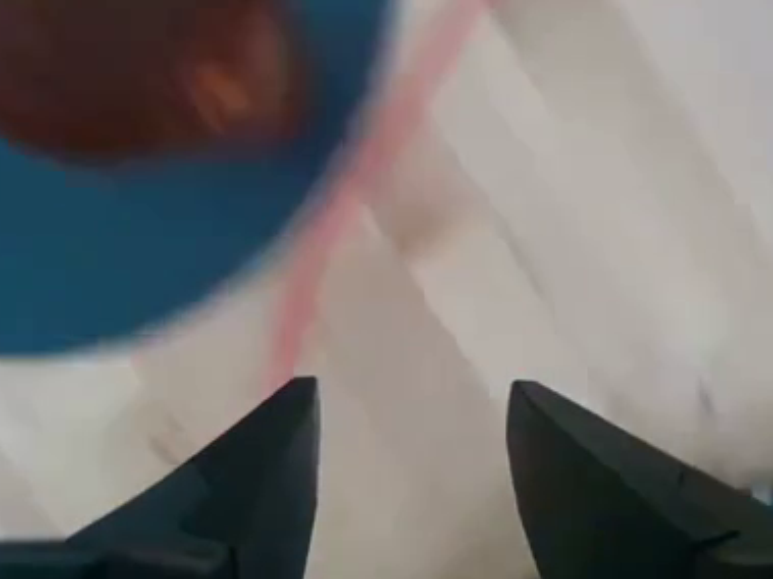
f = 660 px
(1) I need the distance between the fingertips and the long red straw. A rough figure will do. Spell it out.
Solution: Twenty-three centimetres
